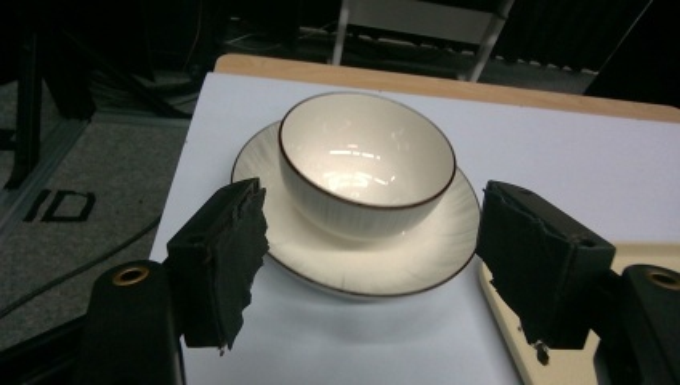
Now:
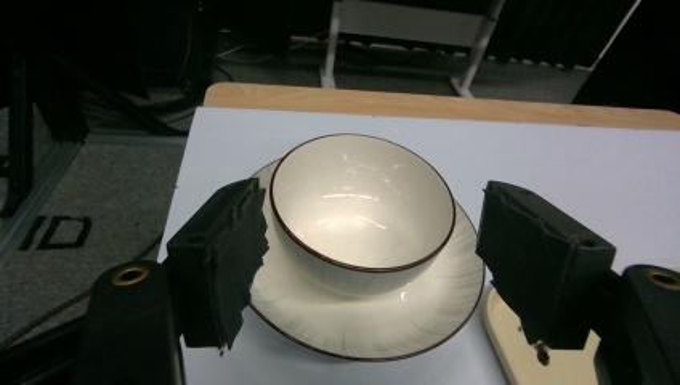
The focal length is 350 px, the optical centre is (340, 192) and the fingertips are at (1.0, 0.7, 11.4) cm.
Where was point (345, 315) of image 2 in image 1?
[345, 261]
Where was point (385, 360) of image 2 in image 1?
[382, 297]
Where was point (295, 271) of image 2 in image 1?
[300, 215]
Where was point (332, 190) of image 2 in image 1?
[338, 146]
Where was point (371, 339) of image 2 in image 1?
[368, 282]
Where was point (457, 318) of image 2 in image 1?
[453, 267]
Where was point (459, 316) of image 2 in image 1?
[454, 266]
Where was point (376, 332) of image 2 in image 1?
[373, 277]
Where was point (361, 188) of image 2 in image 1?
[366, 146]
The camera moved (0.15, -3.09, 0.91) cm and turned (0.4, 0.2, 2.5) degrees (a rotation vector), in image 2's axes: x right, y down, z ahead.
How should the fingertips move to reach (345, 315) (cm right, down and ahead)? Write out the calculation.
Match in image 1: (345, 261)
Lens distortion: small
With the camera's turn undone = (345, 261) rotated by (-0.4, -0.2, -2.5) degrees = (347, 263)
Shift in y = 263 − 315 = -52 px
Pixels from centre = 263 − 192 = 71 px
Depth = (focal length × move down − pixels from centre × move ahead) ÷ shift = (350 × (-3.09) − 71 × 0.91) ÷ (-52) = (-1081.5 − 64.61) ÷ (-52) = -1146.11 ÷ (-52) = 22.0 cm
Right of the camera = (x − centre x) × depth ÷ focal length = (345 − 340) × 22.0 ÷ 350 = 0.3 cm
Down from the camera = (y − centre y) × depth ÷ focal length = (315 − 192) × 22.0 ÷ 350 = 7.7 cm
From the fingertips = (right, down, depth) − fingertips = (0.3, 7.7, 22.0) − (1.0, 0.7, 11.4) = (-0.7, 7.0, 10.6) cm
Between the fingers? no
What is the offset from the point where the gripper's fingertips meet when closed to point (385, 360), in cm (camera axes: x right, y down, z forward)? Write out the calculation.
Match in image 1: (382, 297)
Lens distortion: small
With the camera's turn undone = (382, 297) rotated by (-0.4, -0.2, -2.5) degrees = (385, 298)
Shift in y = 298 − 360 = -62 px
Pixels from centre = 298 − 192 = 106 px
Depth = (focal length × move down − pixels from centre × move ahead) ÷ shift = (350 × (-3.09) − 106 × 0.91) ÷ (-62) = (-1081.5 − 96.46) ÷ (-62) = -1177.96 ÷ (-62) = 19.0 cm
Right of the camera = (x − centre x) × depth ÷ focal length = (385 − 340) × 19.0 ÷ 350 = 2.4 cm
Down from the camera = (y − centre y) × depth ÷ focal length = (360 − 192) × 19.0 ÷ 350 = 9.1 cm
From the fingertips = (right, down, depth) − fingertips = (2.4, 9.1, 19.0) − (1.0, 0.7, 11.4) = (1.4, 8.4, 7.6) cm
Between the fingers? no
